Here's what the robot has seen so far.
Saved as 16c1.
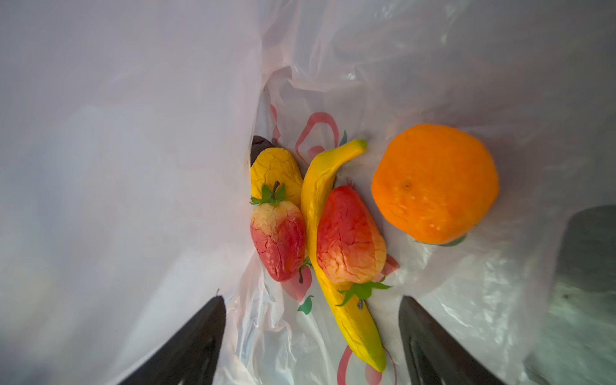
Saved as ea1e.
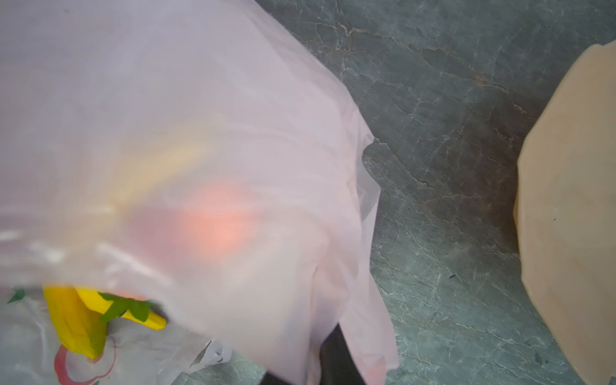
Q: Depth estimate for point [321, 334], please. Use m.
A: Point [321, 334] appears at a camera distance of 0.071 metres.
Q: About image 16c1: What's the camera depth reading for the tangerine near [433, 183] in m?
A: The depth of the tangerine near [433, 183] is 0.100 metres.
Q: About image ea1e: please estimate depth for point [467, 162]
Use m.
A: The z-distance from the camera to point [467, 162] is 0.195 metres.
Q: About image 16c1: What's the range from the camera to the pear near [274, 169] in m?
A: The pear near [274, 169] appears at a camera distance of 0.229 metres.
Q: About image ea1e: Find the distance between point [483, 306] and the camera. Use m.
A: The camera sees point [483, 306] at a depth of 0.199 metres.
